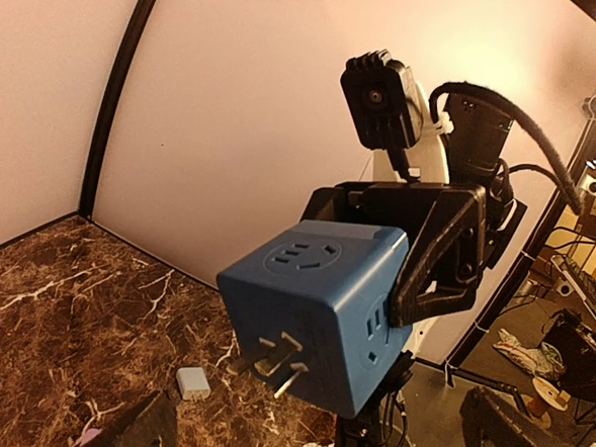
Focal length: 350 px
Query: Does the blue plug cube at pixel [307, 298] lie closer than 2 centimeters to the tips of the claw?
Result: No
